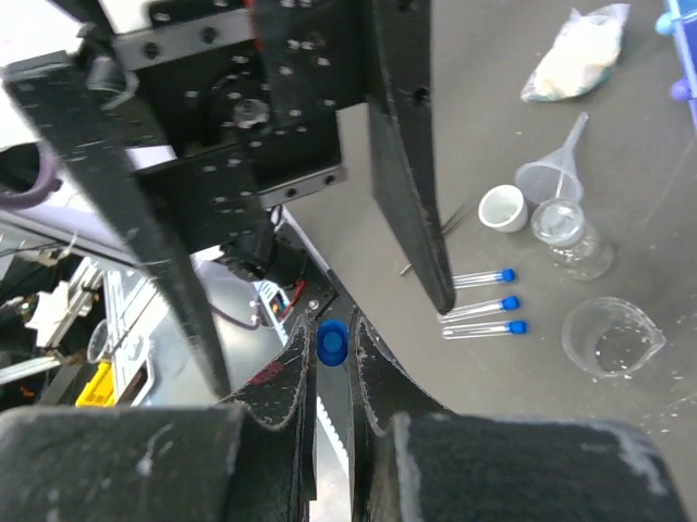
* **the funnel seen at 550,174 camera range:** 40.3 centimeters
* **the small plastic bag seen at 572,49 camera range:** 43.2 centimeters
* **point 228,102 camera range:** 16.5 centimeters
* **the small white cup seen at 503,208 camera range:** 43.5 centimeters
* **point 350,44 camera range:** 15.5 centimeters
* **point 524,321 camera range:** 41.2 centimeters
